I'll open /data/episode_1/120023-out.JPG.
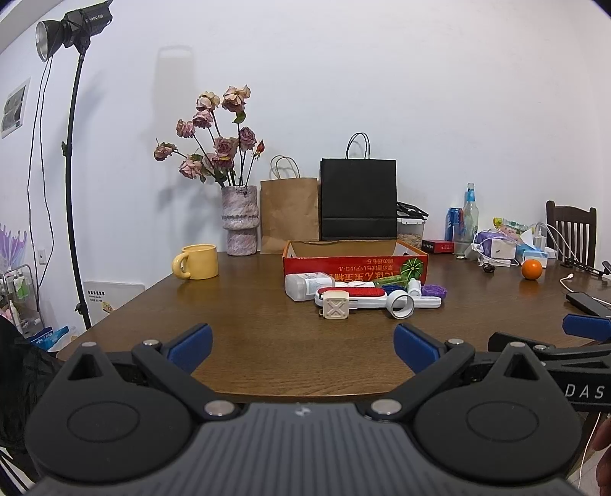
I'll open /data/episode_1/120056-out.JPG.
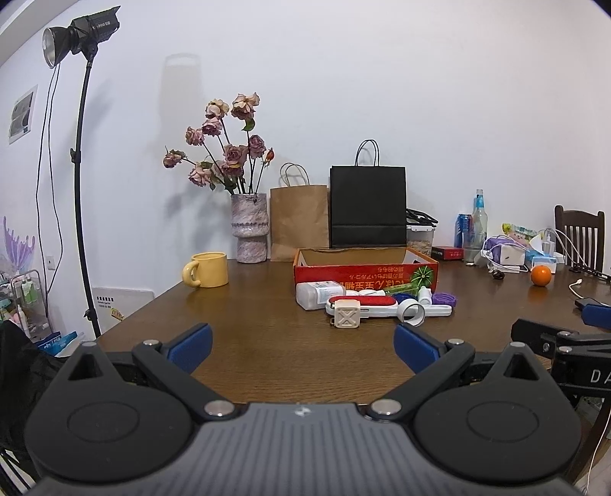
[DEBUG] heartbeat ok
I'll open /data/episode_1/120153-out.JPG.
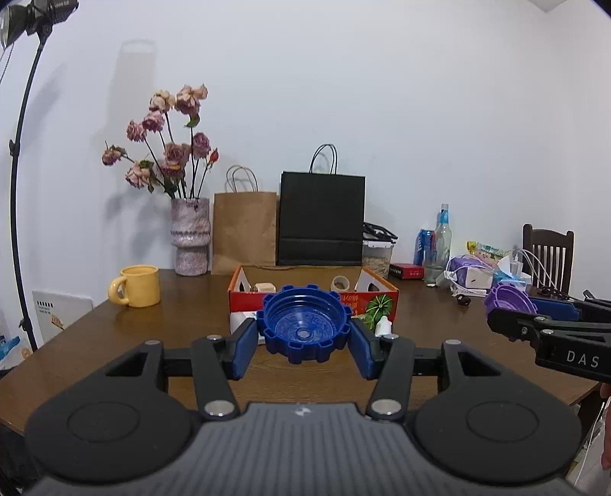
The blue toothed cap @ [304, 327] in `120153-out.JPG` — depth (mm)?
150 millimeters
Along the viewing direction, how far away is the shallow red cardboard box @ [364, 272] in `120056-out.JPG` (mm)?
603 millimeters
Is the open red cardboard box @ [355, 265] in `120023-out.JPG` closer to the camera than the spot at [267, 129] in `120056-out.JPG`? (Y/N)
Y
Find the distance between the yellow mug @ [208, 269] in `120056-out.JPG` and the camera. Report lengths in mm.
690 millimeters
